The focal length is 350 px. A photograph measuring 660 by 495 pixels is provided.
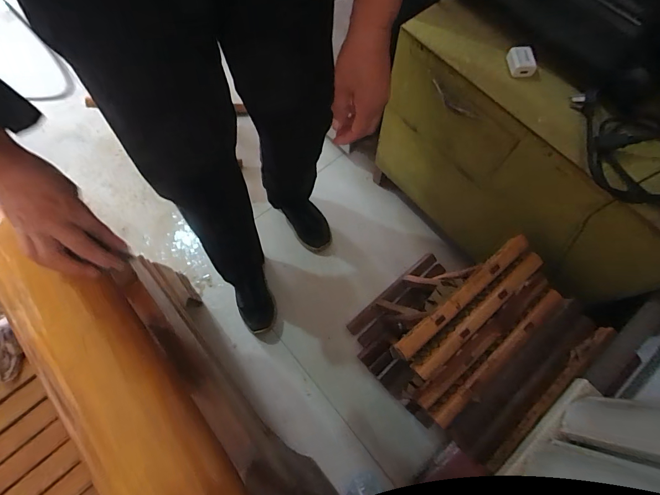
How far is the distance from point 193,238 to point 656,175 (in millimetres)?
1075

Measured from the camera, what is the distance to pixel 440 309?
0.605m

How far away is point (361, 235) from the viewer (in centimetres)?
108.1

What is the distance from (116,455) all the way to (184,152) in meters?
0.403

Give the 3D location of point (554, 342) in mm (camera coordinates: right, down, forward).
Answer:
(384, 162, 602)

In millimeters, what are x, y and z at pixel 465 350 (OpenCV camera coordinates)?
(228, 174, 592)

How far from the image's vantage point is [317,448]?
0.871 m

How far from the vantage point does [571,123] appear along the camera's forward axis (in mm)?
544

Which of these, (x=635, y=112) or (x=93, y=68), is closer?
(x=93, y=68)

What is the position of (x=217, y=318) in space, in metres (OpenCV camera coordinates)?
(-0.318, 0.201, 0.996)

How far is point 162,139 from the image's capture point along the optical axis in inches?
20.33

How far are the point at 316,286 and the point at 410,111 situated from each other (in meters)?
0.544

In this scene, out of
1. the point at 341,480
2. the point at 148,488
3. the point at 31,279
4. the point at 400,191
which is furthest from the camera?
the point at 400,191

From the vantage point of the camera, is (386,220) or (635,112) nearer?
(635,112)

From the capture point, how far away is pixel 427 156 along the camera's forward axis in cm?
80.3

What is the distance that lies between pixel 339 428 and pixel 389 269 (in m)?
0.447

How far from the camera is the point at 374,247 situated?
1070mm

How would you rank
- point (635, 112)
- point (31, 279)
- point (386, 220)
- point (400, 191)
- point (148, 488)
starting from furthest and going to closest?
point (386, 220) > point (400, 191) > point (635, 112) > point (31, 279) > point (148, 488)

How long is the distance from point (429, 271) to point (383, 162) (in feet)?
1.071

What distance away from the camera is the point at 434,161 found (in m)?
0.797

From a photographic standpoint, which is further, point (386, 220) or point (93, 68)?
point (386, 220)

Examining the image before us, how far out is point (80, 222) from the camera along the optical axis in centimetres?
41.1

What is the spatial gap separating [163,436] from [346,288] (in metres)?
0.705
